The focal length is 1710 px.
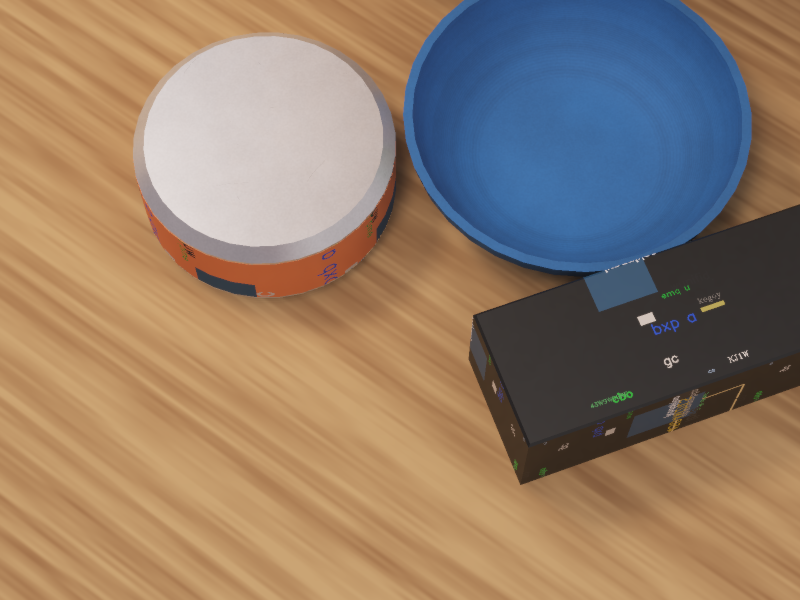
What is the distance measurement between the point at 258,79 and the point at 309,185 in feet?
0.140

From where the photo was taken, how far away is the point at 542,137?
1.918ft

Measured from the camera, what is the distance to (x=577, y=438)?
0.514 m

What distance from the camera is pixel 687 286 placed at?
52.5 cm

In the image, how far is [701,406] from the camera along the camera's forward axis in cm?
53.2

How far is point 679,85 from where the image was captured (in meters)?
0.583

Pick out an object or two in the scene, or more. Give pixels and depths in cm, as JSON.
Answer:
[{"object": "can", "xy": [266, 164], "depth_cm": 54.5}]

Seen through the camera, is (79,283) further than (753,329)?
Yes

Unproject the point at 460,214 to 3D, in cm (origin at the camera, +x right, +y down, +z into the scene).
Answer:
(2.0, -2.8, 55.7)

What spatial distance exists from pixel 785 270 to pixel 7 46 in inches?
11.03

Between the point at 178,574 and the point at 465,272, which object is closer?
the point at 178,574

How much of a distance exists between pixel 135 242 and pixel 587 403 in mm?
166

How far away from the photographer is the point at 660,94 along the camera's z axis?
58.7 centimetres

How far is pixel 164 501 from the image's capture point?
537 millimetres

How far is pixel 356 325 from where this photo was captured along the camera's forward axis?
1.840 ft

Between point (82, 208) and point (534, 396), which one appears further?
point (82, 208)

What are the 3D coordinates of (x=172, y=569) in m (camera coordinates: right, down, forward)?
(-0.070, 0.083, 0.528)

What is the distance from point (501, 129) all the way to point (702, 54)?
7.2cm
